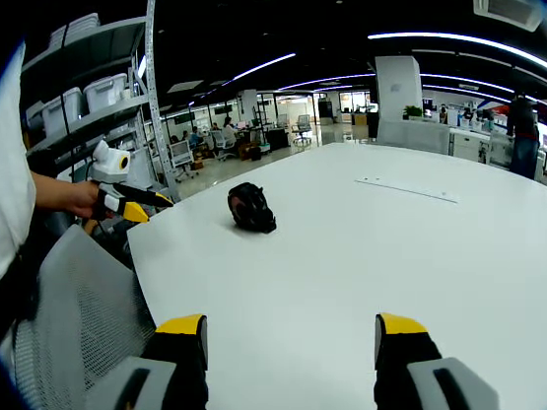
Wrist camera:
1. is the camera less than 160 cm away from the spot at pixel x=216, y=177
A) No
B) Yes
A)
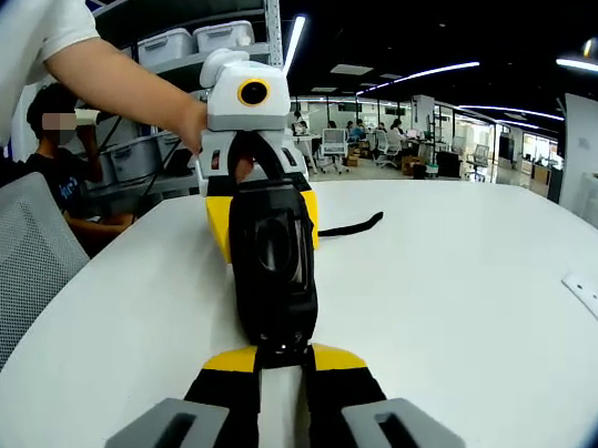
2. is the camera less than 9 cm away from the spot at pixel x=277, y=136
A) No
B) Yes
A)
